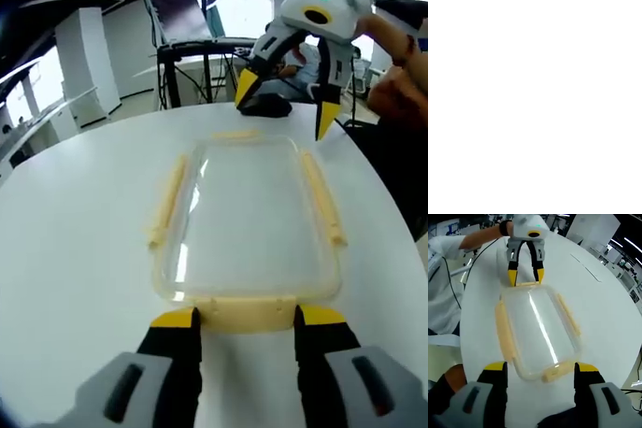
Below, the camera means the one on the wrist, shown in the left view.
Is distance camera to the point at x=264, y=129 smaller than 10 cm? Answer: no
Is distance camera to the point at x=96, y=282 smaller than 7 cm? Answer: no
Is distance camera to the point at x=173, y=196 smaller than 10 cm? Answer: no
